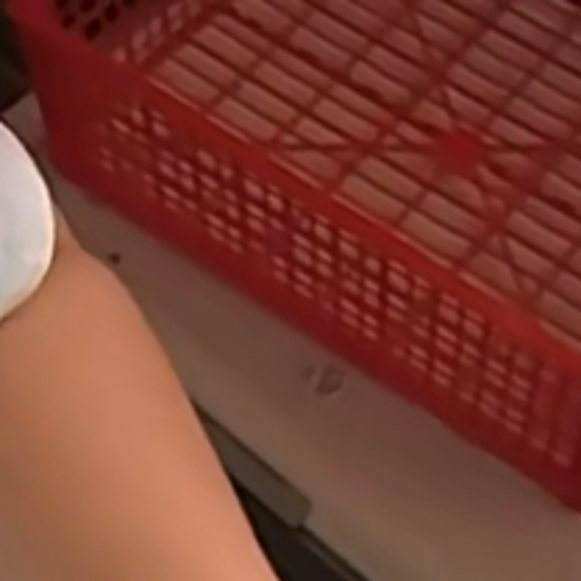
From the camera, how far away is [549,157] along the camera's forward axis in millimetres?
1017

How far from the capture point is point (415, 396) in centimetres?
95.6

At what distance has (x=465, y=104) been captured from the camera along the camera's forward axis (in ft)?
3.432

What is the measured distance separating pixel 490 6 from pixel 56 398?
798 mm

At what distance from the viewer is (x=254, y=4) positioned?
1083 mm

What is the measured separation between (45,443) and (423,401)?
0.630 meters

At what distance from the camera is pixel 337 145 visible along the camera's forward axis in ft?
3.368

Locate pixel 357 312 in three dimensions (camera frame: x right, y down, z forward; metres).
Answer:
(0.041, 0.014, 0.940)

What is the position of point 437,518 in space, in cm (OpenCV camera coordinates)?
(8.9, 13.8, 92.9)

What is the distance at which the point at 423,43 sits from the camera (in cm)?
107.4

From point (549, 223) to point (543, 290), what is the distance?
5.2 cm

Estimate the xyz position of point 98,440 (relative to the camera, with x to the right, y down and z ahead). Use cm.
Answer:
(-4.2, 3.3, 34.3)

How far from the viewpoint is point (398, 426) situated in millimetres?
940

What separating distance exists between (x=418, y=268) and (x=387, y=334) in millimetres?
94

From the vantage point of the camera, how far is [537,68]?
3.481ft

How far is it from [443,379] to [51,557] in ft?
2.045

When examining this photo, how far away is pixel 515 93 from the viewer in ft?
3.446
